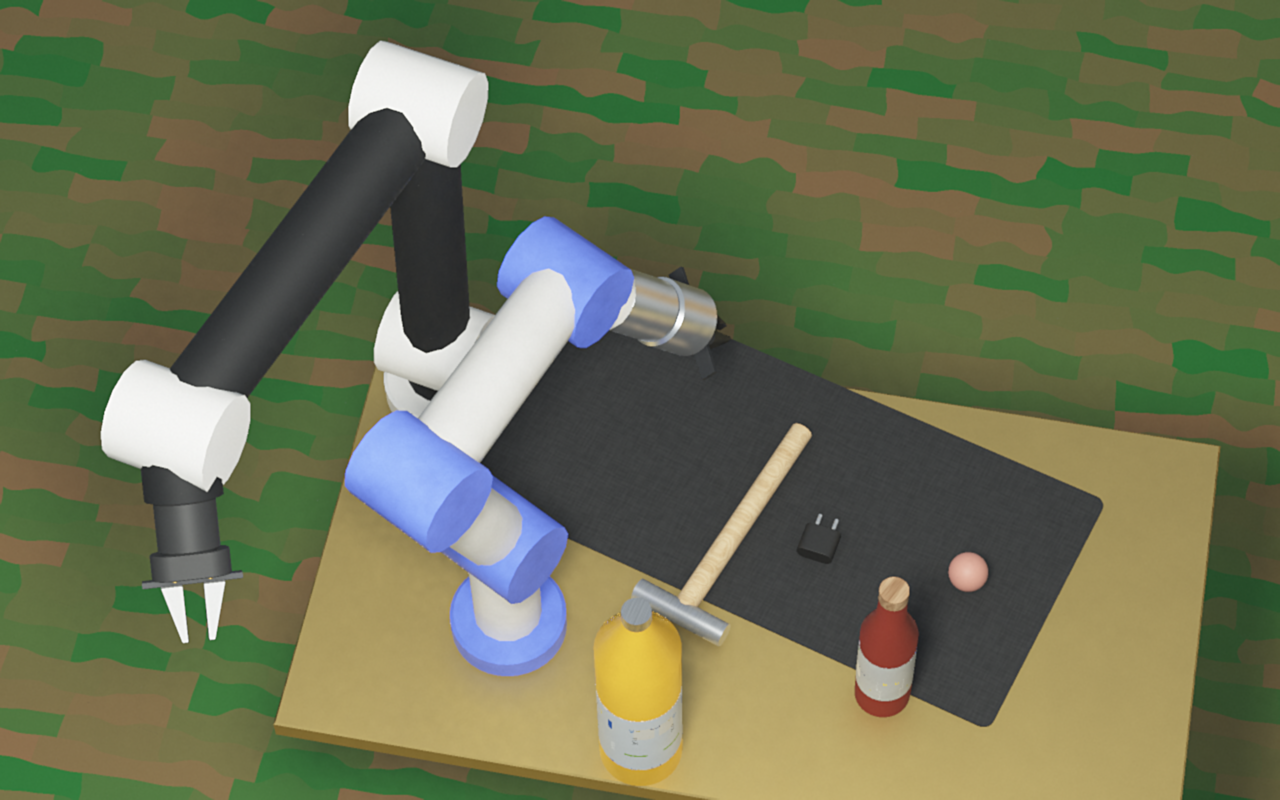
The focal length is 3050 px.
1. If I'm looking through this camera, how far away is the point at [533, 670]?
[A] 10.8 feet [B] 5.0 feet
[A] 10.8 feet
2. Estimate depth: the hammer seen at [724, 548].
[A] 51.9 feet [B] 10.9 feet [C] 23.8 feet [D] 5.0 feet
[B] 10.9 feet
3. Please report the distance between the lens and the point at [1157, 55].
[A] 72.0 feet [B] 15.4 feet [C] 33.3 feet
[B] 15.4 feet
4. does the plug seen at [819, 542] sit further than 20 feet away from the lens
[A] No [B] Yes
[A] No
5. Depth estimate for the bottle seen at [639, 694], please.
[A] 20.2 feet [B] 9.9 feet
[B] 9.9 feet
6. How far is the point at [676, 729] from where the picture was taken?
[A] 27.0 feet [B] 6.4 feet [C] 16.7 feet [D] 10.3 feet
[D] 10.3 feet
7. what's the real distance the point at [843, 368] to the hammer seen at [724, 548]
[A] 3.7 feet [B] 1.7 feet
[A] 3.7 feet
